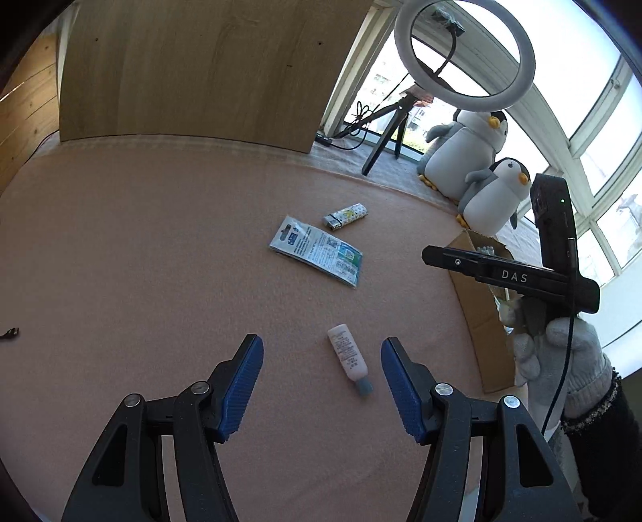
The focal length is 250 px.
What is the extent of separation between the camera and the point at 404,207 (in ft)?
1.423

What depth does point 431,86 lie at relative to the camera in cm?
32.1

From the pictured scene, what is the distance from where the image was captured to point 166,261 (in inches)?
8.57

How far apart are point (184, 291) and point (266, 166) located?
23.8 centimetres

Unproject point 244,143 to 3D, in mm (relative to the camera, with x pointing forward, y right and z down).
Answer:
(373, -136, -226)

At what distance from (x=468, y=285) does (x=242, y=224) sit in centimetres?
33.1

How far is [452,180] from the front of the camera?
505 millimetres

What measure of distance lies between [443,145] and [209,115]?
509mm

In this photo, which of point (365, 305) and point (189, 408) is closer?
point (189, 408)

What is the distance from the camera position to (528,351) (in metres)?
0.160

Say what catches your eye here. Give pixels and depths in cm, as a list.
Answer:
- tripod [404,104]: 38.5 cm
- patterned lighter [345,215]: 33.7 cm
- small pale pink bottle [348,359]: 21.9 cm
- cardboard box [477,297]: 31.2 cm
- flat blue-and-white packet [317,249]: 28.7 cm

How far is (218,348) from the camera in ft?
0.644

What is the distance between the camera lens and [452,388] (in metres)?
0.072

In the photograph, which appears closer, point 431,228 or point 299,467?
point 299,467

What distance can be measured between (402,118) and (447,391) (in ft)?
1.612

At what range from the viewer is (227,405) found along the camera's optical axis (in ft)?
0.222

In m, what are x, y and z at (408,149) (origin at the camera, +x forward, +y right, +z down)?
(0.590, 0.238, -0.342)

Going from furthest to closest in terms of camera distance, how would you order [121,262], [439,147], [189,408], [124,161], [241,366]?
[439,147], [124,161], [121,262], [241,366], [189,408]
